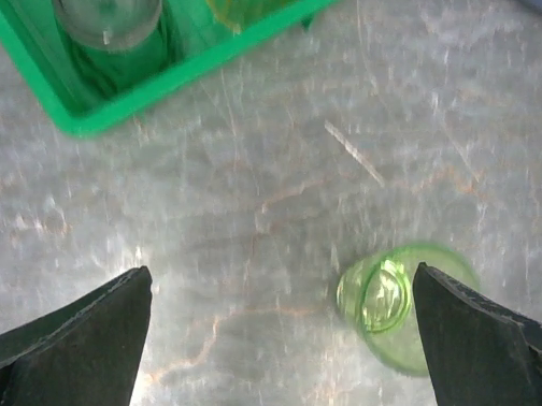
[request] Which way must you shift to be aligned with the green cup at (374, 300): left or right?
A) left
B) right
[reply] B) right
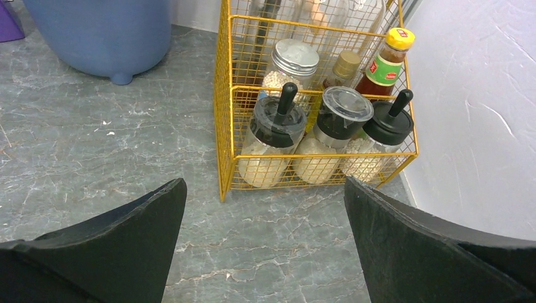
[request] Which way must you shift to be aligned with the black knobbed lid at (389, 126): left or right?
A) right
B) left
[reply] A) right
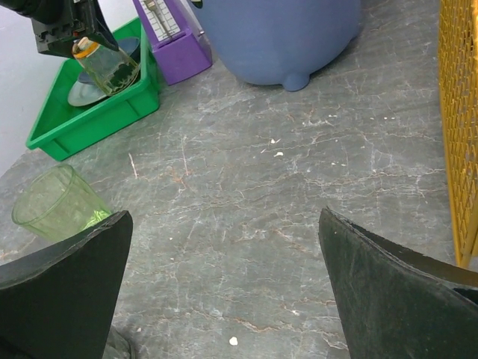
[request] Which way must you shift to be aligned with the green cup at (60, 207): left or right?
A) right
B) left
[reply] B) left
